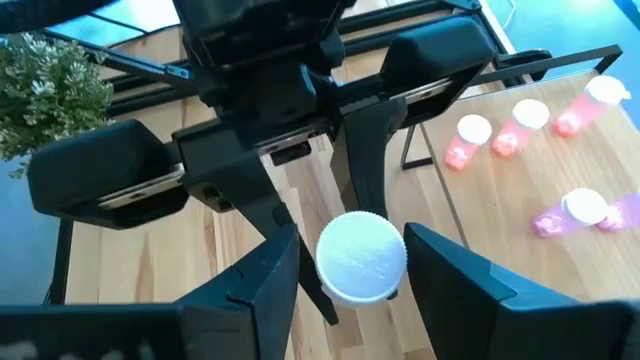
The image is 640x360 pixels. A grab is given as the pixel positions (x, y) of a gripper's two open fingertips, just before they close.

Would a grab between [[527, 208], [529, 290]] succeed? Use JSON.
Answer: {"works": false, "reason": "slips"}

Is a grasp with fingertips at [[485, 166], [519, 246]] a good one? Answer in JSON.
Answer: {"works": false, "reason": "misses"}

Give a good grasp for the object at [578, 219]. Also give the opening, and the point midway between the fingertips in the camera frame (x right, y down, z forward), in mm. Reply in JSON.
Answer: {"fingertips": [[549, 195], [579, 240]], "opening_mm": 40, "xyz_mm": [193, 30, 261]}

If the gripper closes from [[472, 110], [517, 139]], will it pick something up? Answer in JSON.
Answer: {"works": false, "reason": "finger_hits_object"}

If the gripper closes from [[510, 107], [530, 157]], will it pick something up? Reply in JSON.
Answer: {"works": true}

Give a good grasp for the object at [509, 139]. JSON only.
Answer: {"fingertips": [[492, 118], [540, 147]]}

